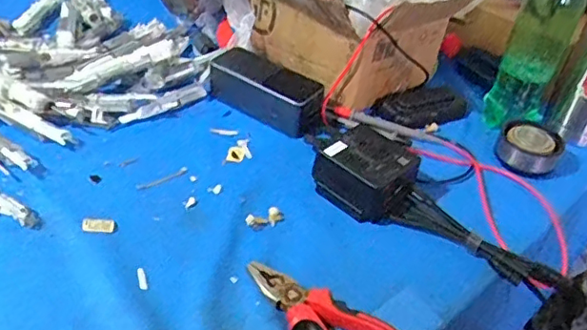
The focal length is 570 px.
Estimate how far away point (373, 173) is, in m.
0.527
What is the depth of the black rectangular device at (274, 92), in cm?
65.4
